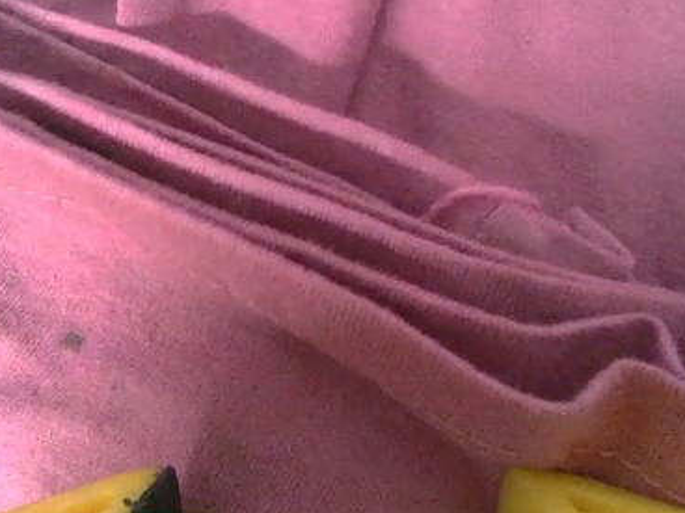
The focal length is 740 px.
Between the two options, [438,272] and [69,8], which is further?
[69,8]

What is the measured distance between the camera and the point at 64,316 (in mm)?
105

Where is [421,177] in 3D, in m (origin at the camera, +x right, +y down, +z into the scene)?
(0.012, -0.012, 0.108)

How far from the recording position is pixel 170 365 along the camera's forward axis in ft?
0.330

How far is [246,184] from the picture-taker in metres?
0.102

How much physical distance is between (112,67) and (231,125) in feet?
0.077

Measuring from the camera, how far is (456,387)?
0.289 ft

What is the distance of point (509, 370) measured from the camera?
92 mm

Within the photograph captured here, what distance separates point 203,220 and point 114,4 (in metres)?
0.055

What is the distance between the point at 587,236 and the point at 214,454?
59 mm

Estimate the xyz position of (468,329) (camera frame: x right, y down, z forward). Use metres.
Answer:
(0.016, 0.009, 0.093)

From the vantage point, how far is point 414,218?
4.29 inches

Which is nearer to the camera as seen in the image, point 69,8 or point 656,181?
point 656,181

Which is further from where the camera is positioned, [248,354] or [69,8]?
[69,8]

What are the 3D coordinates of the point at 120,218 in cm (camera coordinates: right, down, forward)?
(-3.2, -0.6, 10.5)

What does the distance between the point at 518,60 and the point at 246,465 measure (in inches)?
2.77

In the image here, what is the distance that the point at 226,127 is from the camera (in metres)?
0.115

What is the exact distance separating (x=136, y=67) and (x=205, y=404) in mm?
59

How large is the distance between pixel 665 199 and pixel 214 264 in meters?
0.063

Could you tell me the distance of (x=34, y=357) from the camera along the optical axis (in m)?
0.104

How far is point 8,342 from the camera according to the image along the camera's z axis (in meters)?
0.105
